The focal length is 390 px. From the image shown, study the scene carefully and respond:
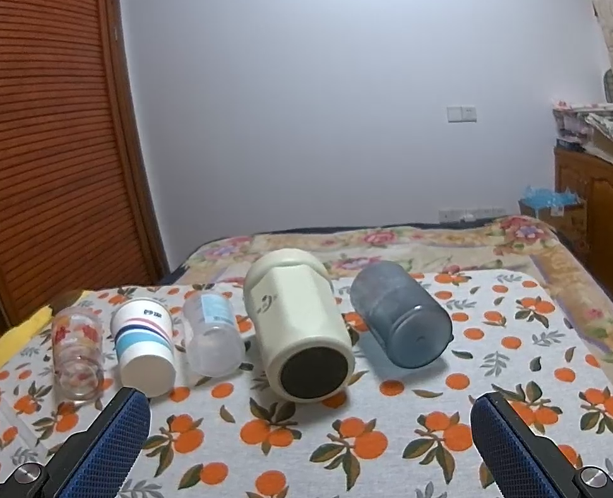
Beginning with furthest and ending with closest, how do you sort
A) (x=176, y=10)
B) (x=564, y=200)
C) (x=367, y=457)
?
(x=176, y=10), (x=564, y=200), (x=367, y=457)

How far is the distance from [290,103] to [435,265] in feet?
4.512

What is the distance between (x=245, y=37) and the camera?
1985mm

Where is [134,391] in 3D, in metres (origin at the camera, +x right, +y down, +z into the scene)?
(-0.051, 0.041, 0.101)

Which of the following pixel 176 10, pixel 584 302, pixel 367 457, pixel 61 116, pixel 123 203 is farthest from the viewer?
pixel 176 10

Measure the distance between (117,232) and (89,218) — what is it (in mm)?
153

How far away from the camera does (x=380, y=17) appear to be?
6.072 ft

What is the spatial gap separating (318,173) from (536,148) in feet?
4.321

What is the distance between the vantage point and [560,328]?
12.76 inches

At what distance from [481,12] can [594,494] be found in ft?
7.814

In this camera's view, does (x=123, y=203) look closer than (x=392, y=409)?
No

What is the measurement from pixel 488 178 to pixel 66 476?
234.7 cm

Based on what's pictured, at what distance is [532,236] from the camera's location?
1187mm

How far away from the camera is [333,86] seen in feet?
6.658

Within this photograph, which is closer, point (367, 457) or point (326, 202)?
point (367, 457)

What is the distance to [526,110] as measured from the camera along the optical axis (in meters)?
1.895

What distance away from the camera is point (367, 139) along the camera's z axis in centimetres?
211.0

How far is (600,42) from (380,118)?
1554mm

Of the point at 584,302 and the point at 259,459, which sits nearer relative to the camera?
the point at 259,459

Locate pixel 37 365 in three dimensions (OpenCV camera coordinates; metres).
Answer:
(-0.336, 0.137, 0.383)

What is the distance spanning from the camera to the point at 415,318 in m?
0.299

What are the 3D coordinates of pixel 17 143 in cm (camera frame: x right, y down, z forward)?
(-76.8, -30.0, 80.3)

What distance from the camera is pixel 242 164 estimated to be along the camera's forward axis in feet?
7.394
